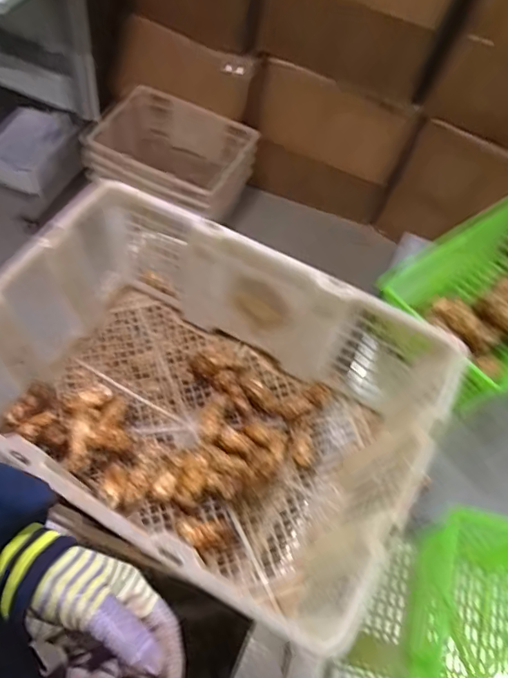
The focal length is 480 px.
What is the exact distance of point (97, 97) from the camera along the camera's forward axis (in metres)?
2.026

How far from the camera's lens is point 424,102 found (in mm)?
1667

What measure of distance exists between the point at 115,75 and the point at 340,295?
1.805m

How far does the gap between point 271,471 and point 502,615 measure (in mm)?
344

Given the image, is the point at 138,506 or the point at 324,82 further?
the point at 324,82

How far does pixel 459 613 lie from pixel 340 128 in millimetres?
1719

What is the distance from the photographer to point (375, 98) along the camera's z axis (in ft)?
6.017

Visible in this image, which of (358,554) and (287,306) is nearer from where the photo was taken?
(358,554)

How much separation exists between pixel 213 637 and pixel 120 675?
70.7 centimetres

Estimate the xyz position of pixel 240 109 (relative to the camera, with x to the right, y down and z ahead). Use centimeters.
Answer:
(-7.3, -91.2, 209.0)

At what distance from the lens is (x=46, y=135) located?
211.7 cm

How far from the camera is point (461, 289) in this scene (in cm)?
89.2

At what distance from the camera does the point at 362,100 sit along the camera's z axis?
1.847 metres

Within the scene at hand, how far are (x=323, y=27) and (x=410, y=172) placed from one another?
0.535m

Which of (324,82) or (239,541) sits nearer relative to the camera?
(239,541)

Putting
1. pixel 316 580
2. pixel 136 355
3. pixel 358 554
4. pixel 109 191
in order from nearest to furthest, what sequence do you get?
pixel 358 554 < pixel 316 580 < pixel 109 191 < pixel 136 355

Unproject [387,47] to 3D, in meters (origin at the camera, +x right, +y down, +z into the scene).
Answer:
(0.401, -0.898, 1.707)

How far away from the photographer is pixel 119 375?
2.188 feet

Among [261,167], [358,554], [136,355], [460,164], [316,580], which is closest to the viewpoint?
[358,554]

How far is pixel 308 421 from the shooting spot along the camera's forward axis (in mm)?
633

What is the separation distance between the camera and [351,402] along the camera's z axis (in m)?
0.670

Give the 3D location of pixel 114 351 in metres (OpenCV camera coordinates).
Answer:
(-0.205, 0.020, 0.684)

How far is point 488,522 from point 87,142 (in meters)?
1.742
